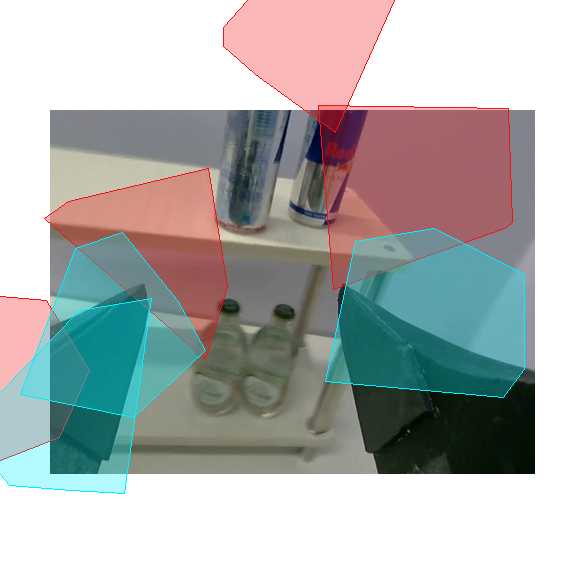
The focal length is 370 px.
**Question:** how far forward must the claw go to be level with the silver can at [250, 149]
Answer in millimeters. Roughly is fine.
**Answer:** Roughly 177 mm

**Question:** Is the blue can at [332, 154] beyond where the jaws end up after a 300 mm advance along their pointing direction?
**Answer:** No

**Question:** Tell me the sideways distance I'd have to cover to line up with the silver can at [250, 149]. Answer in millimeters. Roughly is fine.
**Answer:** 2 mm right

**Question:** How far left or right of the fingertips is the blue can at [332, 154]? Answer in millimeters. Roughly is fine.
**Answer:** 78 mm right

